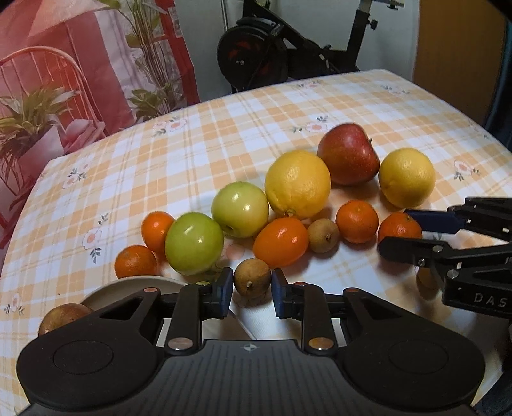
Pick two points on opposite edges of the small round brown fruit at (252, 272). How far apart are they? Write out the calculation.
Physical span ~ 2.7 cm
Edges: (252, 258), (252, 298)
Span in the image = 298 - 258 = 40 px
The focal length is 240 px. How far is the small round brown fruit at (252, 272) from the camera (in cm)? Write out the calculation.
Depth = focal length * physical span / span in the image = 240 * 2.7 / 40 = 16.2 cm
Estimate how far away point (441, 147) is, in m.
0.249
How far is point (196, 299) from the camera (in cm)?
9.0
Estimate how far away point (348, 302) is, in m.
0.085
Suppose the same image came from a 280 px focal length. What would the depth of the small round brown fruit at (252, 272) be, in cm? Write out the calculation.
Depth = focal length * physical span / span in the image = 280 * 2.7 / 40 = 18.9 cm
